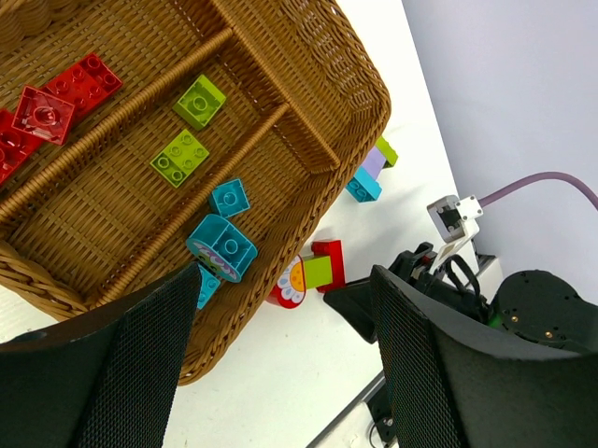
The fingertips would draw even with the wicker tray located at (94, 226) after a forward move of 11.2 centimeters.
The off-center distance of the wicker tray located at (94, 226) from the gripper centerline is 16.7 centimeters left.
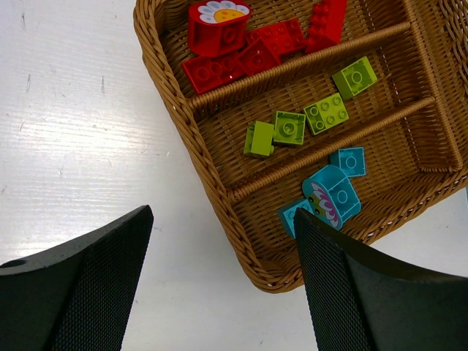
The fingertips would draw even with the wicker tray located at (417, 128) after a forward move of 18.6 centimeters.
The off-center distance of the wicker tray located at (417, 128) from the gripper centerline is 22.6 centimeters right.
